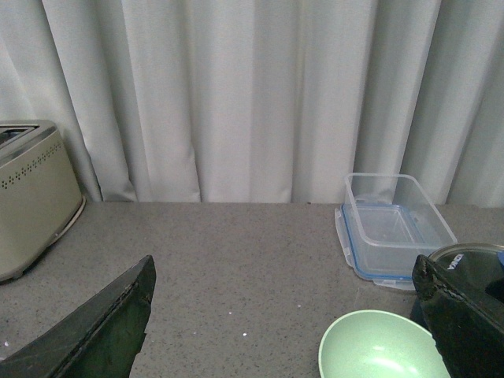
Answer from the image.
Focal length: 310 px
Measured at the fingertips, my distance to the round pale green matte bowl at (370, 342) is 0.321 m.
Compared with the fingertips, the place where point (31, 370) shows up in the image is lower.
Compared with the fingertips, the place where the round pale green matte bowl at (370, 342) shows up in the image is lower.
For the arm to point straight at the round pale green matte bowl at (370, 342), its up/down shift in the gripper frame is 0.256 m down.
